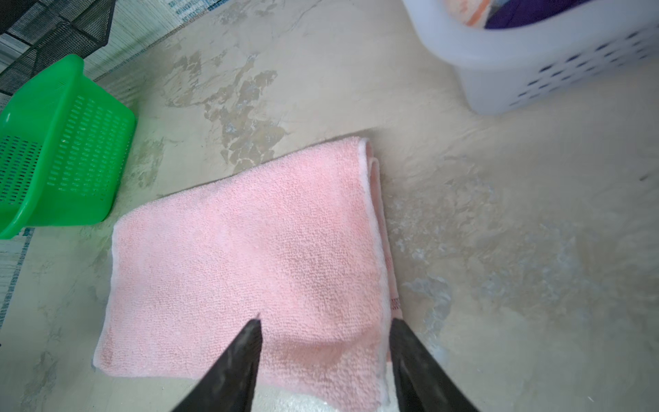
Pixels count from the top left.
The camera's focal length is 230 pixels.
| depth reading for the spot at x=157, y=43 | 47 cm. |
| depth reading for the spot at x=380, y=121 | 21 cm. |
| depth reading for the spot at x=259, y=25 | 33 cm. |
